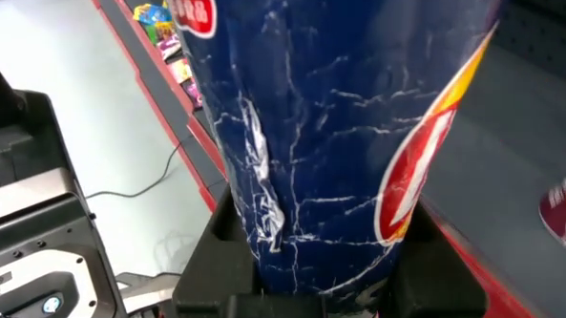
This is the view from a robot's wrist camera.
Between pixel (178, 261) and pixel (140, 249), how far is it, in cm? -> 14.5
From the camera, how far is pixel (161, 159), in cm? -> 124.0
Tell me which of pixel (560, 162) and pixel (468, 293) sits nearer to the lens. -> pixel (468, 293)
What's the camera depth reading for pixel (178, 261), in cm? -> 103.8
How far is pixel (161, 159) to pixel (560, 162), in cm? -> 120.8
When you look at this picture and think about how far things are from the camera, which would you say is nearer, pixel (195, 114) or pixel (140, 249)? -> pixel (195, 114)
